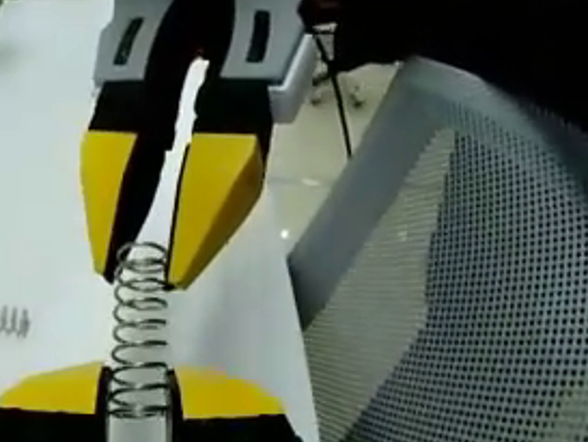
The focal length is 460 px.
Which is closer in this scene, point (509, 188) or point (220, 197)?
point (220, 197)

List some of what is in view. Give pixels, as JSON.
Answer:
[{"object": "grey mesh chair", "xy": [546, 335]}, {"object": "spring", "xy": [141, 315]}]

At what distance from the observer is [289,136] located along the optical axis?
2.673 metres

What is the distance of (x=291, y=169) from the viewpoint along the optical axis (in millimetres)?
2325

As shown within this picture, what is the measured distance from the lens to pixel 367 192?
1.010 feet

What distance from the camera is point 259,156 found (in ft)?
0.451

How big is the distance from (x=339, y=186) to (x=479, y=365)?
0.549 ft

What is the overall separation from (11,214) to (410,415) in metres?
0.317

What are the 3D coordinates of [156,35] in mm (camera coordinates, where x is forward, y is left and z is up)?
(156, 50, 70)

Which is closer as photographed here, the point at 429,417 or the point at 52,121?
the point at 429,417

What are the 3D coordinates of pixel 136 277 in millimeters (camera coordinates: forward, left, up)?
(130, 46, -18)

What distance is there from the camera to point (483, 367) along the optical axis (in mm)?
193

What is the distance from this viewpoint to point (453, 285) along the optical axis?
0.771ft

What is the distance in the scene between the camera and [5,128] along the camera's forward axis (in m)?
0.438

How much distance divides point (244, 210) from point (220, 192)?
0.44 inches

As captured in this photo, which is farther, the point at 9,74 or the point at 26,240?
the point at 9,74

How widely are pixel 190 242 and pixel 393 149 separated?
0.654ft

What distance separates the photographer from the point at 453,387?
0.203m
